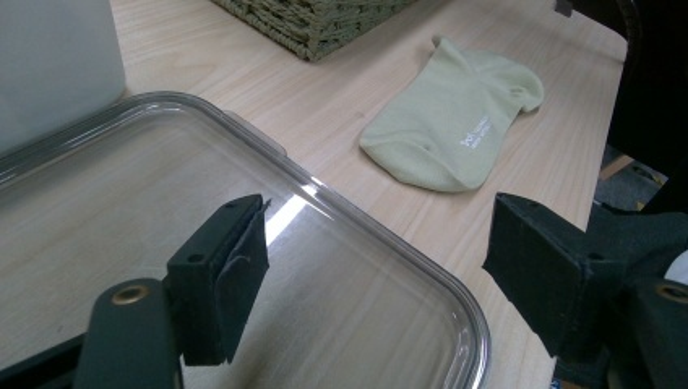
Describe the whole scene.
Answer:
Two dark gripper fingers reach in from the bottom of the view over a light wood-grain tabletop. A clear plastic tray or lid with rounded corners lies on the left, with a pale sock further back and part of a woven basket at the top. Beyond the table's edge on the right, the area is dark.
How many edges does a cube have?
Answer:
Twelve
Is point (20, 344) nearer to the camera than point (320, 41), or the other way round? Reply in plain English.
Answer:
Point (20, 344), by the look of it.
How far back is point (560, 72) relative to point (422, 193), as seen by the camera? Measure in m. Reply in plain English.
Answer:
0.130 m farther.
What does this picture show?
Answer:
A robot gripper is held open above a wooden table with a sock, a clear tray or lid and a woven basket on it.
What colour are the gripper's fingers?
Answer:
Black
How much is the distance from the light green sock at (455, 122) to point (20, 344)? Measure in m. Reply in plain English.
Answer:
Looks like 0.238 m.
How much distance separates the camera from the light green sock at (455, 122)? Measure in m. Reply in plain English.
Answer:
I'd estimate 0.237 m.
